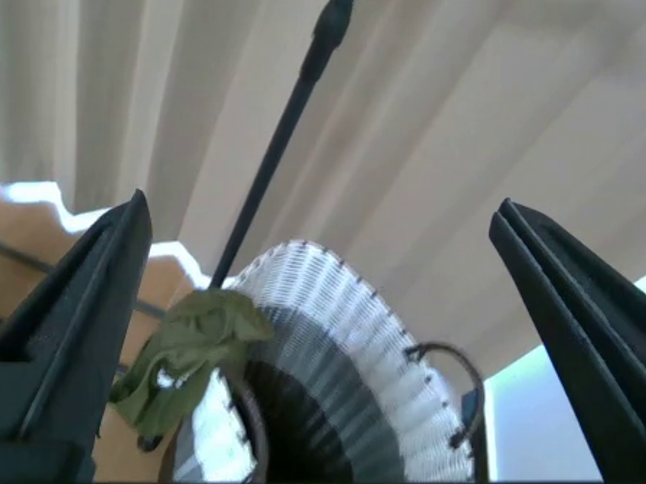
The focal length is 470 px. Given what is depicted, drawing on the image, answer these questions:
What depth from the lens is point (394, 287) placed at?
1166 millimetres

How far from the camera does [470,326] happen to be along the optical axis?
1.25 metres

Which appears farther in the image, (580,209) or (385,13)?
(580,209)

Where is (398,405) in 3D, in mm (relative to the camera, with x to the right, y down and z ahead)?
(109, 240, 703)

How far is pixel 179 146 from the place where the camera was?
0.93 m

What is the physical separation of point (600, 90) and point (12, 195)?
1.22m

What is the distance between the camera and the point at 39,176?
104.5 cm

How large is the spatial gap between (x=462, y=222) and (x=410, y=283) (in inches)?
8.27

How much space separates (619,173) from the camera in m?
0.94

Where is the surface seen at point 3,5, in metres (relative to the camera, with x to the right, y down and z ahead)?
(-0.545, -0.405, 0.748)

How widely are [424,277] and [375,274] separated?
4.78 inches

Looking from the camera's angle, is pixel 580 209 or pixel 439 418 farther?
pixel 580 209

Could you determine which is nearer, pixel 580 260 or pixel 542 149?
pixel 580 260

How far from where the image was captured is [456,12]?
2.431ft

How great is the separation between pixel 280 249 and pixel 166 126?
1.167 ft

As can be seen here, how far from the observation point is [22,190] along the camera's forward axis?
41.08 inches

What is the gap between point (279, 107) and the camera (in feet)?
2.77

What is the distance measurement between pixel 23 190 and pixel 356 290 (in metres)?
0.83

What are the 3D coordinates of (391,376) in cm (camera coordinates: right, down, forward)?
(10.2, 20.5, 73.0)

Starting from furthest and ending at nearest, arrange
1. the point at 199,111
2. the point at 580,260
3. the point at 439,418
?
the point at 199,111 → the point at 439,418 → the point at 580,260

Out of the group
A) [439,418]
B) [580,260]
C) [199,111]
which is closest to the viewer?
[580,260]

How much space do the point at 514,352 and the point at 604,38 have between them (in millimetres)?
650

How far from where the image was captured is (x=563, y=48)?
2.559 feet
